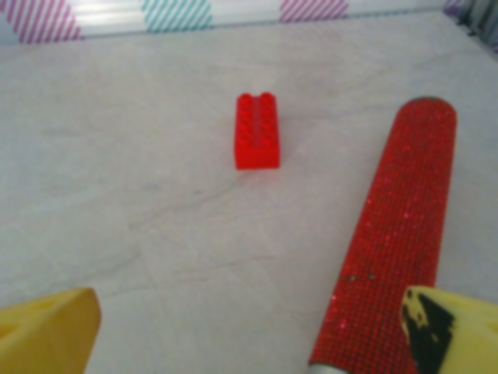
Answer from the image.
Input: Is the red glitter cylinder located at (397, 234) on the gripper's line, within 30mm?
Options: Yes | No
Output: No
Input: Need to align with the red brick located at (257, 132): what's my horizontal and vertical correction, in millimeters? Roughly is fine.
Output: right by 6mm, then up by 11mm
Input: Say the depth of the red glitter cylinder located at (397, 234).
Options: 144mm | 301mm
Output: 144mm
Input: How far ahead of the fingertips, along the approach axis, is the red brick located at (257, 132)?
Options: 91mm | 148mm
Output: 148mm
